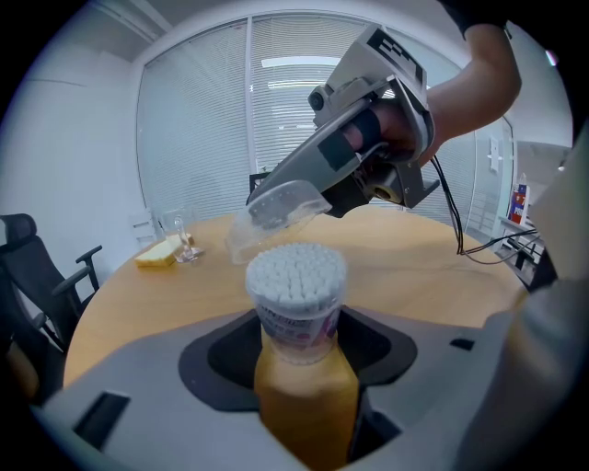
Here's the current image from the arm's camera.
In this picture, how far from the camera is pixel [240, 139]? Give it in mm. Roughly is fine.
759
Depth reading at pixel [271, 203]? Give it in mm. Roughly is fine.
87
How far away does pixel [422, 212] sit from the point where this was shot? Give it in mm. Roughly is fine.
927
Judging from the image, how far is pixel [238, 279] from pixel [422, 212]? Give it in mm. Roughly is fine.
1392
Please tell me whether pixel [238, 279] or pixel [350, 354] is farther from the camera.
pixel [238, 279]
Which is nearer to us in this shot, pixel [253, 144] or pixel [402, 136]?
pixel [402, 136]
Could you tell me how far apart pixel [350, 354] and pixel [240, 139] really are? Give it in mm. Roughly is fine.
1065
